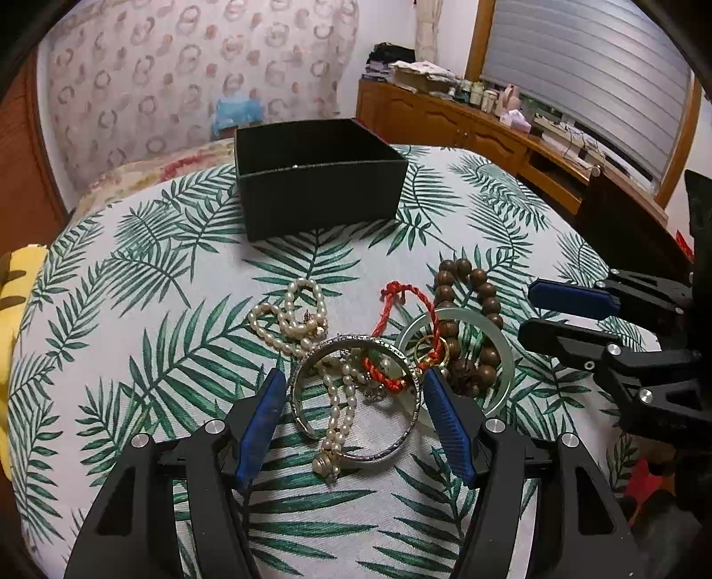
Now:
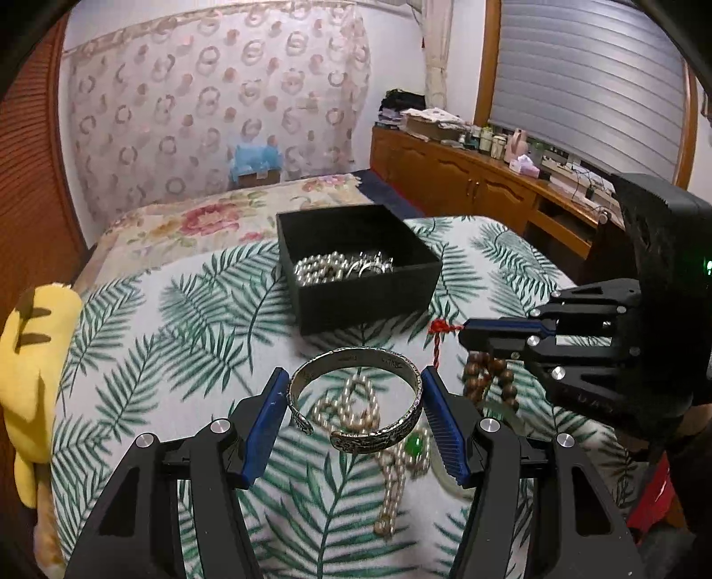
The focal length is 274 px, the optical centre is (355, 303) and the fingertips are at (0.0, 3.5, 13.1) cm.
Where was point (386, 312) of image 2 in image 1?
[346, 218]
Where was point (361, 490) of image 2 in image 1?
[300, 414]
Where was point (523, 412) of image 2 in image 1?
[508, 334]
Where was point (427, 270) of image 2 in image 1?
[389, 165]
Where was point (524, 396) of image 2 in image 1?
[509, 316]
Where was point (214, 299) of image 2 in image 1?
[167, 218]
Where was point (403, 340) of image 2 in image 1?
[363, 246]
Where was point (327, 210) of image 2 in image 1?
[287, 123]
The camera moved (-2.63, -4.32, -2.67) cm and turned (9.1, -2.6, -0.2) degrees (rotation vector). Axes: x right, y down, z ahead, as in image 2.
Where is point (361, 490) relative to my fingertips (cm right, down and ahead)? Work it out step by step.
Same point in image 1: (300, 414)
Lens distortion: too large to triangulate
Depth by eye ≈ 14.3 cm
Right of the camera ≈ 0.3 cm
Down from the camera ≈ 11.7 cm
From the fingertips = (right, down, depth) − fingertips = (0.3, 11.7, 14.3) − (0.0, 3.5, 13.1) = (0.3, 8.2, 1.2) cm
Between the fingers? no
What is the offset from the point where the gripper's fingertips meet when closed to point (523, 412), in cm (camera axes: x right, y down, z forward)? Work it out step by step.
Same point in image 1: (508, 334)
Lens distortion: too large to triangulate
Depth by eye ≈ 18.6 cm
Right of the camera ≈ 14.1 cm
Down from the camera ≈ 9.2 cm
From the fingertips = (right, down, depth) − fingertips = (14.1, 9.2, 18.6) − (0.0, 3.5, 13.1) = (14.1, 5.7, 5.5) cm
Between the fingers? no
